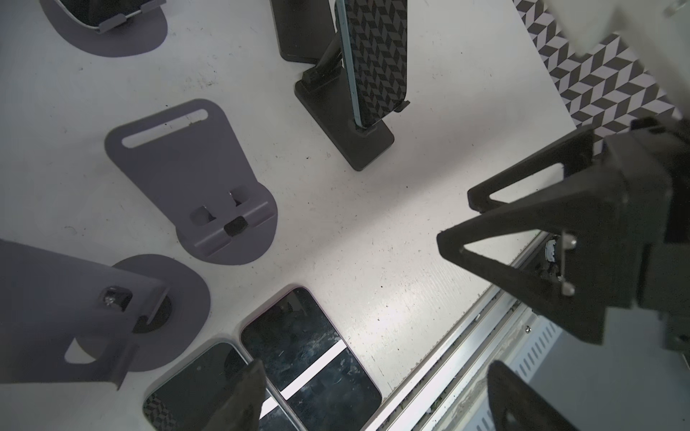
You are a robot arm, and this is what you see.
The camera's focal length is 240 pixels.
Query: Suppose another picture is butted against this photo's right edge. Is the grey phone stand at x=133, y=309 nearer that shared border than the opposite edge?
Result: no
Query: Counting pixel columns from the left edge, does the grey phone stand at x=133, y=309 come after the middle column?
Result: no
